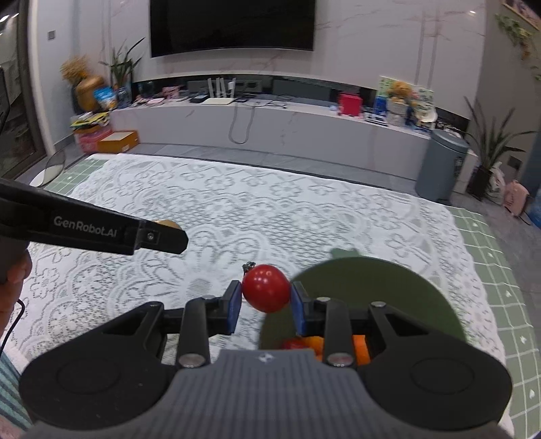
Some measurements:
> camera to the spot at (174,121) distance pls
1.64 m
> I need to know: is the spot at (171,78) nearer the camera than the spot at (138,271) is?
No
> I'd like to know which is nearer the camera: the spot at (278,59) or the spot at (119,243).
The spot at (119,243)
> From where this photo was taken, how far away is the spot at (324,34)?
1.25 m
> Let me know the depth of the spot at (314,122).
1.43 m
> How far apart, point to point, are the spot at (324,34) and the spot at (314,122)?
0.64 m
